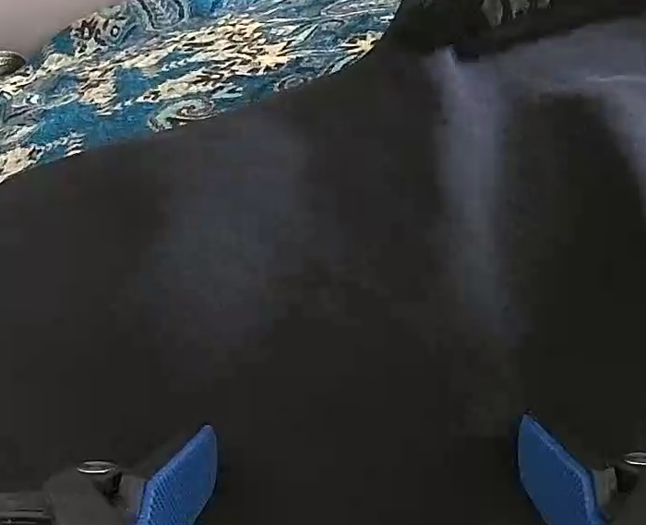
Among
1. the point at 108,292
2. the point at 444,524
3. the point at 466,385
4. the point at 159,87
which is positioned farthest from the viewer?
the point at 159,87

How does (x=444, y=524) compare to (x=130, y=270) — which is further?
(x=130, y=270)

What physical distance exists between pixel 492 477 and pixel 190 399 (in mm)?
78

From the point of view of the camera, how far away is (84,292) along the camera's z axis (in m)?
0.197

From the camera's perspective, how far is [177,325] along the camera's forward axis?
0.187 meters

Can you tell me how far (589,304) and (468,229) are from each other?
1.64 inches

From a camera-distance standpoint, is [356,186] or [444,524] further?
[356,186]

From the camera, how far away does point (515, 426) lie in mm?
157

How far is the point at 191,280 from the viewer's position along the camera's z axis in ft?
0.645

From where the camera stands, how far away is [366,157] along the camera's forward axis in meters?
0.222

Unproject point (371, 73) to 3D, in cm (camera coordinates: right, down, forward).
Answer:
(1.8, -7.1, 25.2)

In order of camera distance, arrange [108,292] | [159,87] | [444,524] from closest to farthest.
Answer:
[444,524] < [108,292] < [159,87]

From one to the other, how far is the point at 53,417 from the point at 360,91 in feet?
0.504

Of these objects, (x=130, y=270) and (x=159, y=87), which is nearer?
(x=130, y=270)

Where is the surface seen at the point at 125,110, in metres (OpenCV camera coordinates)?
(-0.099, -0.075, 0.328)

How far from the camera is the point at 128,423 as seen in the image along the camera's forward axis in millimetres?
170

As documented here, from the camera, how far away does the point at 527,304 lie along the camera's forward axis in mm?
177

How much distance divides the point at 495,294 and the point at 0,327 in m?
0.145

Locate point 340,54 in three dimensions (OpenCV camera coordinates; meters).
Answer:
(0.008, -0.100, 0.322)

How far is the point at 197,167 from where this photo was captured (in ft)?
0.748

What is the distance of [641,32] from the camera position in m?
0.244

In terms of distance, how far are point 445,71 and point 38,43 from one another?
1.185 feet

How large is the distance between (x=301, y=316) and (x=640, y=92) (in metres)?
0.139
